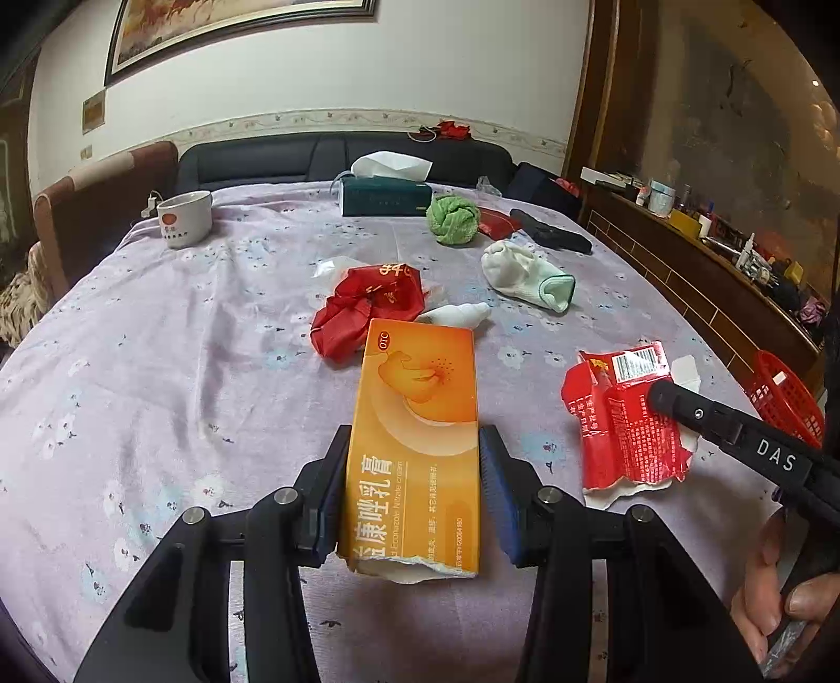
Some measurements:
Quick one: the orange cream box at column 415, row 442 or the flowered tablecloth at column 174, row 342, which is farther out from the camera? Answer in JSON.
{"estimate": "flowered tablecloth"}
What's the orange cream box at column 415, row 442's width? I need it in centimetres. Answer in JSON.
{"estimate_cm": 4.5}
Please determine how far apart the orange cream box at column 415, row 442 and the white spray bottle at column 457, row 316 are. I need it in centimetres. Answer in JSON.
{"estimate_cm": 14.2}
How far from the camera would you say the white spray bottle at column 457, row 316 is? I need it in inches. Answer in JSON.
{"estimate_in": 9.2}
